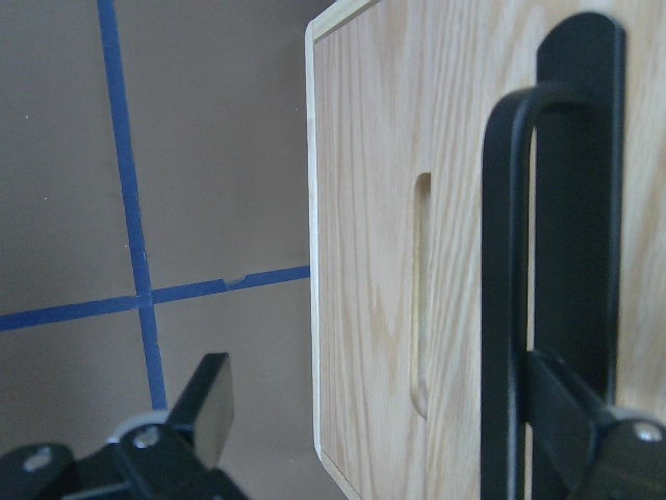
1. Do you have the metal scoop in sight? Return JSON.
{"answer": false}
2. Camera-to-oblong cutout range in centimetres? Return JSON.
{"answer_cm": 24.6}
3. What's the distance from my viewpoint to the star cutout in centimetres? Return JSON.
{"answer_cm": null}
